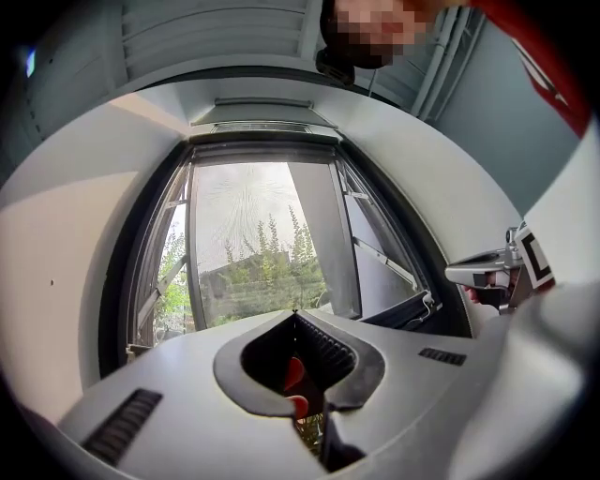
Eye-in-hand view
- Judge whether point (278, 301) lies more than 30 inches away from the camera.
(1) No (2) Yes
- (1)
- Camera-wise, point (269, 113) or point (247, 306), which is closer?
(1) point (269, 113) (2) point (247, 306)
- (2)
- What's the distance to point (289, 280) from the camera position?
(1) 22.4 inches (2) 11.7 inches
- (1)
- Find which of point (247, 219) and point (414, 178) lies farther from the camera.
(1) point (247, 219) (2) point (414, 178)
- (1)
